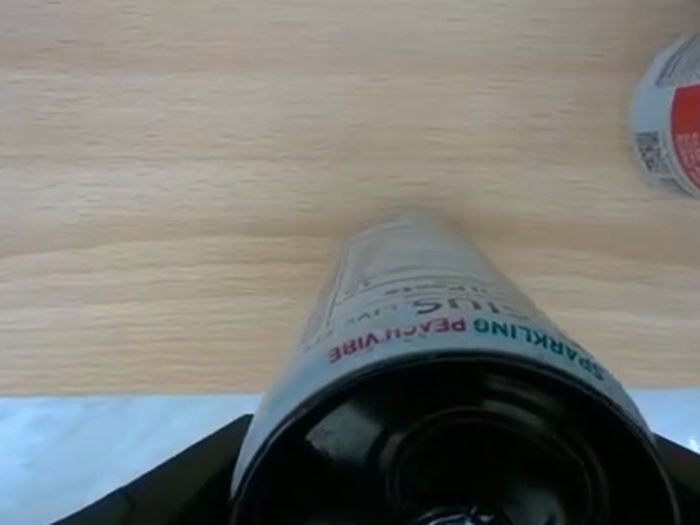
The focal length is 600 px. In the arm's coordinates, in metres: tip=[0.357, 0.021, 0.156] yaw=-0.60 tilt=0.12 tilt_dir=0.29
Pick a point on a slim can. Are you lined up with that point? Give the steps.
Slim can: at (455, 520)
Where the gripper would land: (419, 439)
Gap right in the picture: about -0.002 m
Gap up in the picture: about 0.006 m (as if seen from straight overhead; perspective puts the point's pixel below the landing spot)
Picture right, in the arm's axes = (cos(yaw), sin(yaw)) = (cos(-0.60), sin(-0.60)) = (0.825, -0.565)
Picture up, in the arm's axes = (-sin(yaw), cos(yaw)) = (0.565, 0.825)
Move = gap right * picture right + gap up * picture up = -0.002 * (0.825, -0.565) + 0.006 * (0.565, 0.825) = (0.002, 0.006) m
Target = tip + move = (0.357, 0.021) + (0.002, 0.006) = (0.359, 0.027) m
Distance to move = sqrt(0.002^2 + 0.006^2) = 0.006 m
Lined up (within 0.02 m)? 0.006 < 0.02, so yes
